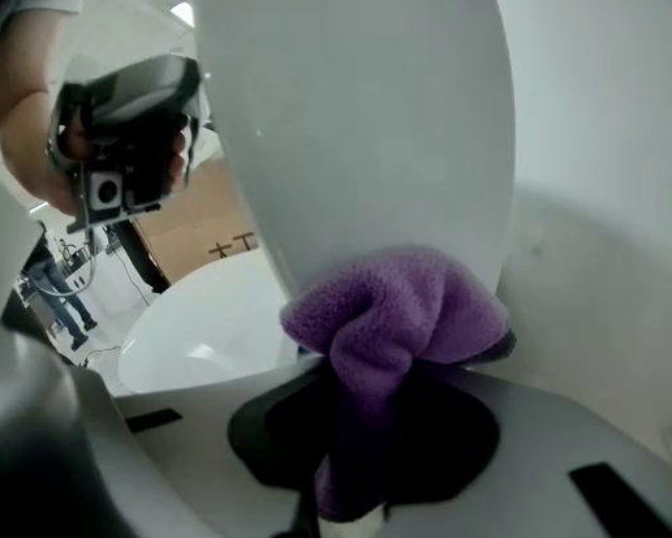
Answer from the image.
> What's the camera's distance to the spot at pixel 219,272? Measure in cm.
about 40.5 centimeters
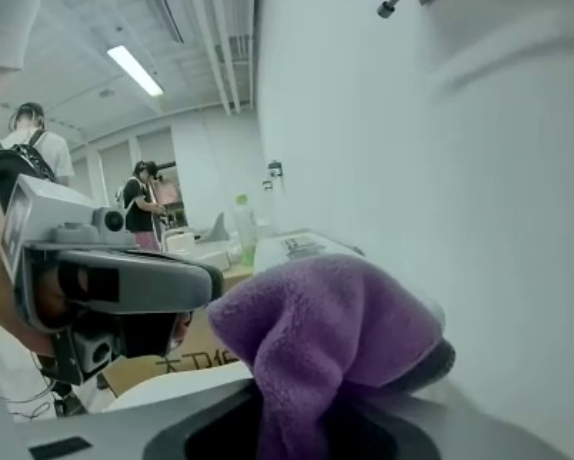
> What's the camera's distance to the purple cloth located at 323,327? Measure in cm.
about 7.8 centimeters
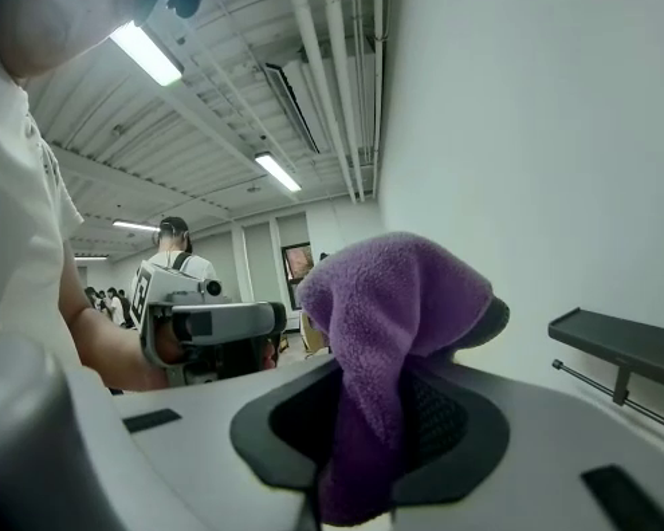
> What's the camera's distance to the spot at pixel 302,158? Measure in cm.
about 275.0 centimeters
